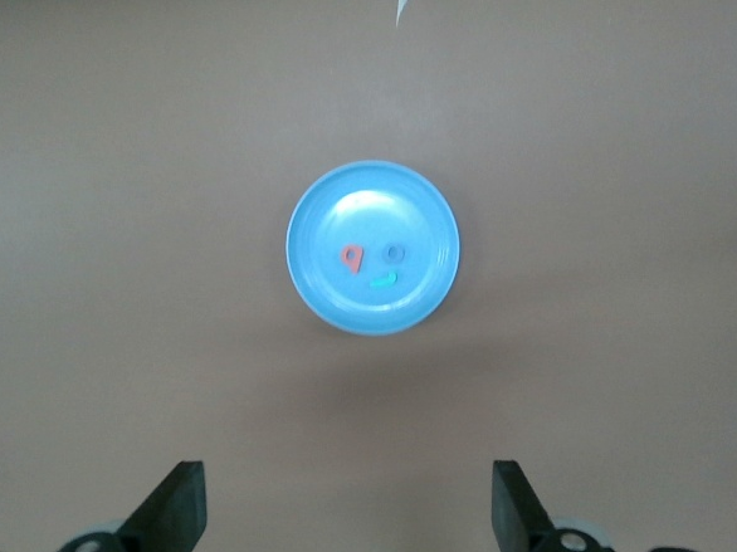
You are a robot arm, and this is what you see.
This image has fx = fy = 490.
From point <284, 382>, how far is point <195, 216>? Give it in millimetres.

It's about 229mm.

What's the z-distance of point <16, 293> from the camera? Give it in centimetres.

It's about 61.2cm away.

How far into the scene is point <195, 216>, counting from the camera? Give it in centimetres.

Looks like 58.4cm.

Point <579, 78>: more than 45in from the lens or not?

no

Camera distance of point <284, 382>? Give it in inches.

Around 24.0in.

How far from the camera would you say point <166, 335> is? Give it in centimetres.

60.9cm, roughly.

